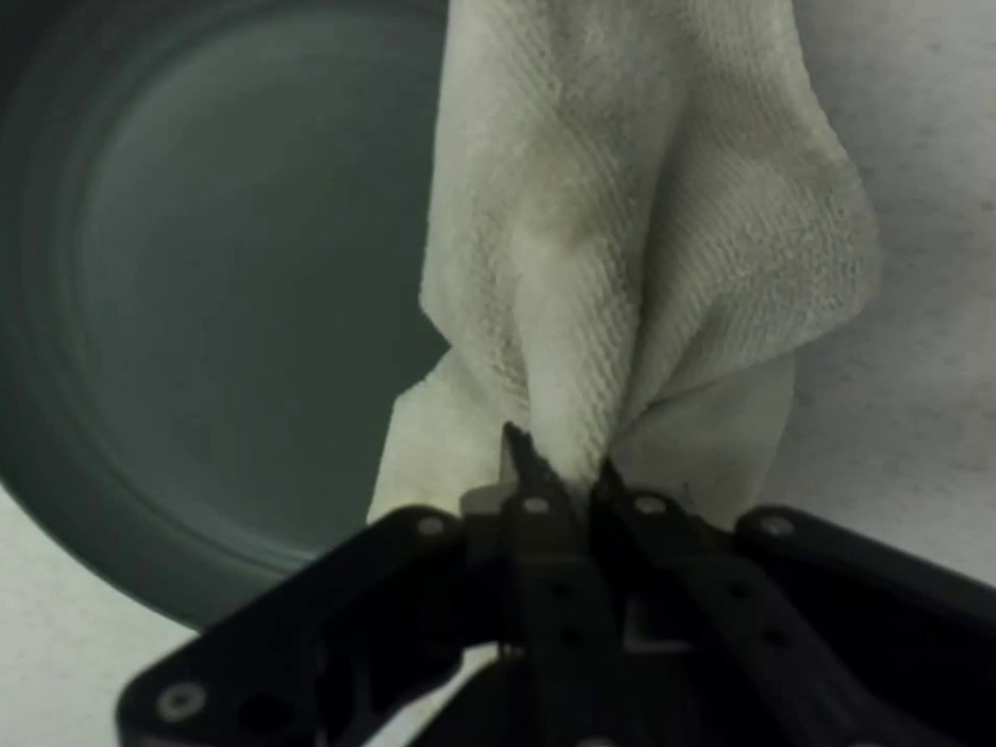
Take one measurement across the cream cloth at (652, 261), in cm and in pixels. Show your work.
Actual span: about 9.3 cm
Endpoints: (424, 258), (879, 265)
Span in pixels = sqrt((879 - 424)^2 + (265 - 258)^2) = 455 px
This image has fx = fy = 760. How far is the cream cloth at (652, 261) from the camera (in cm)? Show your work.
Depth = focal length * actual span / span in pixels = 760 * 9.3 / 455 = 15.5 cm
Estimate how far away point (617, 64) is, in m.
0.154
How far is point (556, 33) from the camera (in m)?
0.152
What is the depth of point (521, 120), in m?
0.154
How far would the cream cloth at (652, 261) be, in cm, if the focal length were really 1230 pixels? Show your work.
Depth = focal length * actual span / span in pixels = 1230 * 9.3 / 455 = 25.1 cm
